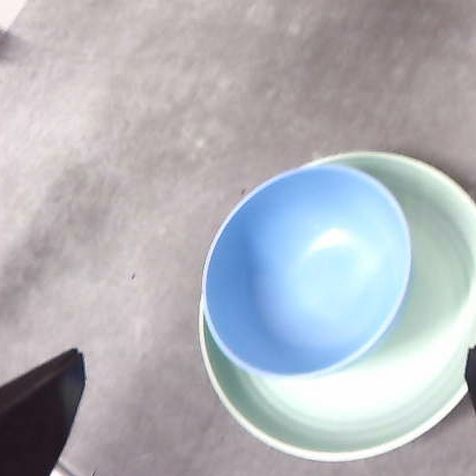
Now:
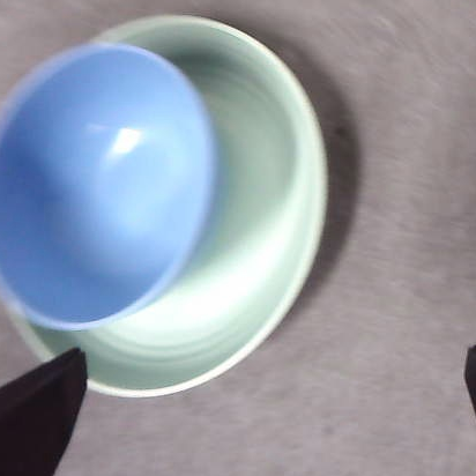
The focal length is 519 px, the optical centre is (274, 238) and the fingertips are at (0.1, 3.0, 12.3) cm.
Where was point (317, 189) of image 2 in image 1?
out of view
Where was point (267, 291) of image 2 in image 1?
[432, 390]
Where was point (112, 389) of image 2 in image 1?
[269, 439]
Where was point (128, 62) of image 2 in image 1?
[345, 179]
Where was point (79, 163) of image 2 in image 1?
[284, 252]
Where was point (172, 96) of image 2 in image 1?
[378, 210]
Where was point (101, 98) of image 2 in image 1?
[317, 204]
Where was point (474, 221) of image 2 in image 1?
out of view
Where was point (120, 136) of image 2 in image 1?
[324, 237]
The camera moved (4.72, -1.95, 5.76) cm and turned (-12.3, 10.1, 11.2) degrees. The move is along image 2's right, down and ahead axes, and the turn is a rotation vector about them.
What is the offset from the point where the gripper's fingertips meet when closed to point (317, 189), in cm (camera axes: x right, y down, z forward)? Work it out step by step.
In image 1: out of view, so can't triangulate
Depth: about 24.4 cm
Right of the camera = (x - centre x) * depth / focal length = (317 - 274) * 24.4 / 519 = 2.0 cm
Down from the camera = (y - centre y) * depth / focal length = (189 - 238) * 24.4 / 519 = -2.3 cm
From the fingertips = (right, down, depth) - fingertips = (2.0, -2.3, 24.4) - (0.1, 3.0, 12.3) = (1.9, -5.3, 12.1) cm
Between the fingers? no
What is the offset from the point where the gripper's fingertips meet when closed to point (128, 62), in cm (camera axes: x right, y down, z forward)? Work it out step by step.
In image 1: (345, 179)
Lens distortion: small
Corrected for the turn = (345, 179) rotated by (12.3, -10.1, -11.2) degrees = (230, 58)
Parallax in x = 230 - 128 = 102 px
Pixels from centre = 230 - 274 = -44 px
Depth = (focal length * move right - pixels from centre * move ahead) / parallax = (519 * 4.72 - (-44) * 5.76) / 102 = (2449.68 - (-253.44)) / 102 = 2703.12 / 102 = 26.5 cm
Right of the camera = (x - centre x) * depth / focal length = (128 - 274) * 26.5 / 519 = -7.5 cm
Down from the camera = (y - centre y) * depth / focal length = (62 - 238) * 26.5 / 519 = -9.0 cm
From the fingertips = (right, down, depth) - fingertips = (-7.5, -9.0, 26.5) - (0.1, 3.0, 12.3) = (-7.6, -12.0, 14.2) cm
Between the fingers? no
